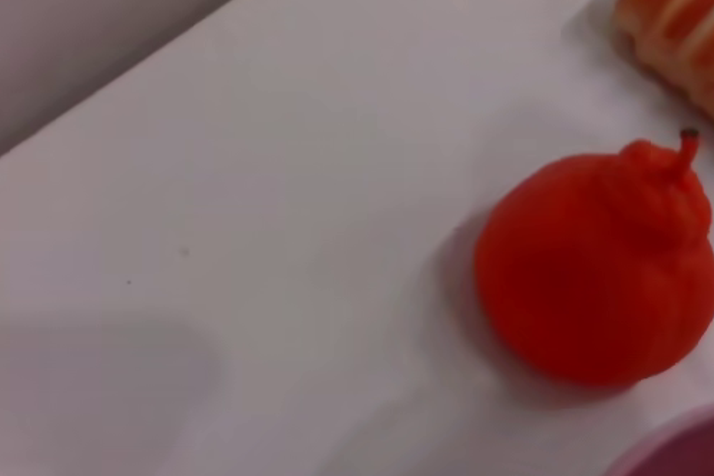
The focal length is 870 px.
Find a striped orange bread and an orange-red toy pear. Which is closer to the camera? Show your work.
Striped orange bread: at (681, 2), depth ≈ 34.7 cm
Orange-red toy pear: at (598, 278), depth ≈ 28.7 cm
Compare the depths: 28.7 < 34.7
Closer to the camera: orange-red toy pear
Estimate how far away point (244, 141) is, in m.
0.348
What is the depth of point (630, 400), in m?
0.313
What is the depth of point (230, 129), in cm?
35.0
